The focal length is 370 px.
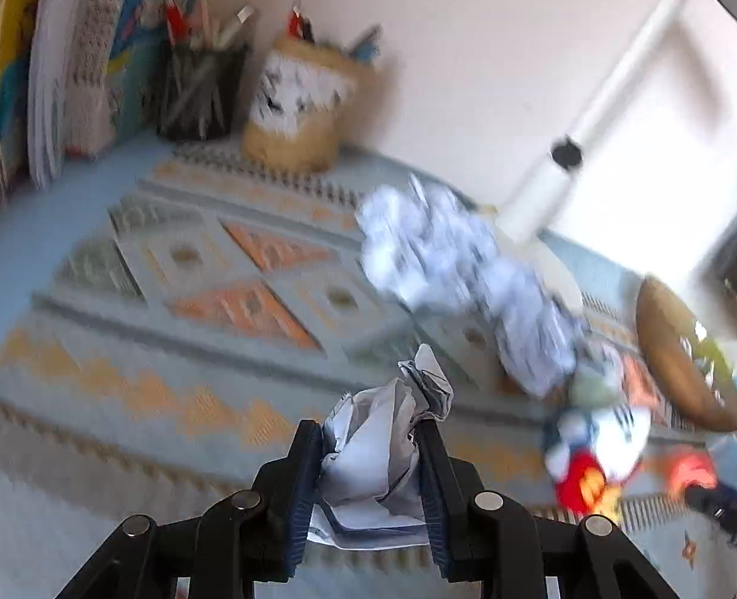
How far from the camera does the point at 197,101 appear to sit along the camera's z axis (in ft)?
0.932

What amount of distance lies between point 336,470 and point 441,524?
40 mm

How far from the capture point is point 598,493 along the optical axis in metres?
0.168

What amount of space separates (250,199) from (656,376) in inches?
19.09

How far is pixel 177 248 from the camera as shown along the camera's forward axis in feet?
0.670

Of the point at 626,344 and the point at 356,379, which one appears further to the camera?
the point at 626,344

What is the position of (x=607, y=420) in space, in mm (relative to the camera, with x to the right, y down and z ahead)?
(151, 72, 187)

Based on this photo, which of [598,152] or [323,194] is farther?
[598,152]

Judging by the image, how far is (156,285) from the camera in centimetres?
17.9

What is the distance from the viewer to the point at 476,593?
4.87 inches

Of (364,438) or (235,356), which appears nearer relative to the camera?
(364,438)

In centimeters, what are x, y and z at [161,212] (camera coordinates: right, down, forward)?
(-14.1, -6.3, 22.1)

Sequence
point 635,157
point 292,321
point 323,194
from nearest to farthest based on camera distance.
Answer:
1. point 292,321
2. point 323,194
3. point 635,157

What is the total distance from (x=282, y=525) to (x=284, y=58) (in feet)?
1.036

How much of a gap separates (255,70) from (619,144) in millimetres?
444

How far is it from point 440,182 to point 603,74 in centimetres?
25.6

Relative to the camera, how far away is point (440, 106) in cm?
36.3

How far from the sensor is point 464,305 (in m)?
0.268

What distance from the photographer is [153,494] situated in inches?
4.28

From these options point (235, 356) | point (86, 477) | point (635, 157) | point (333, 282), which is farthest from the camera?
point (635, 157)

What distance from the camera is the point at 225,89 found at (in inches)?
11.67

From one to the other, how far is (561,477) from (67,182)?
399mm

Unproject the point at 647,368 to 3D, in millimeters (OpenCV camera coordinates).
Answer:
(360, 78, 372)
